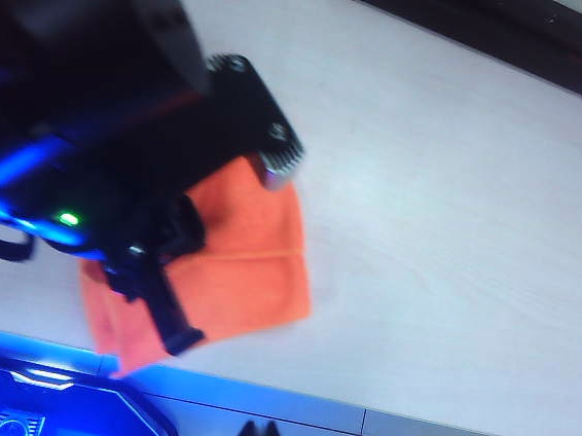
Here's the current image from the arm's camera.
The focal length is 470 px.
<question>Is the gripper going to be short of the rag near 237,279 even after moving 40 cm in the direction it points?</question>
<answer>No</answer>
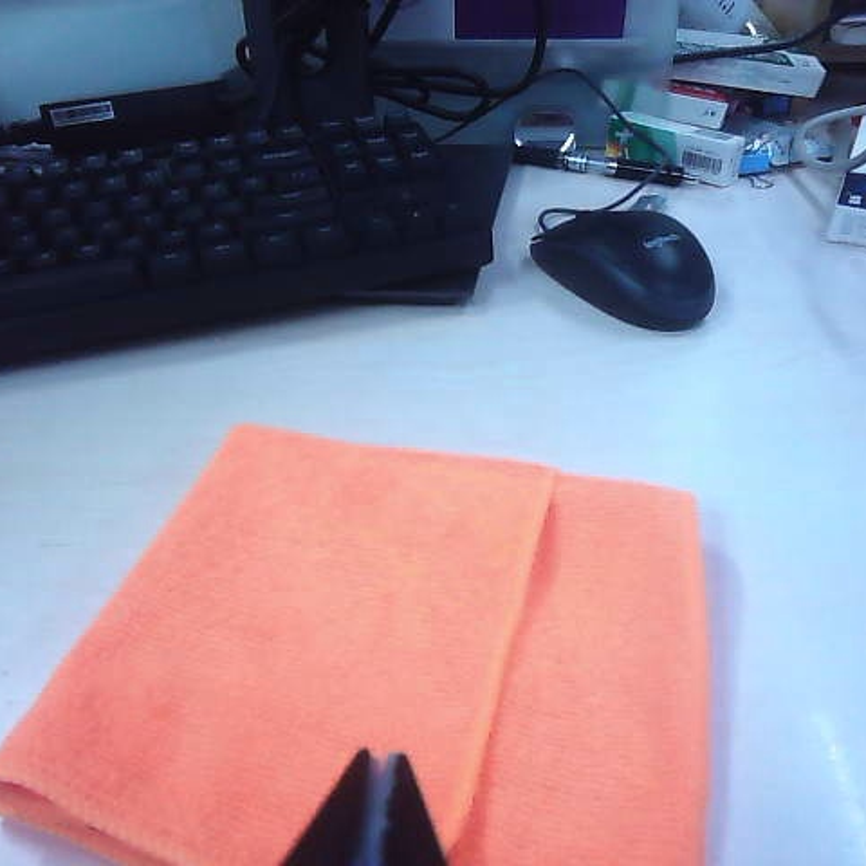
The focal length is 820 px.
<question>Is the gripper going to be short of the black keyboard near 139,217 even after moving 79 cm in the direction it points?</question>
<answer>No</answer>
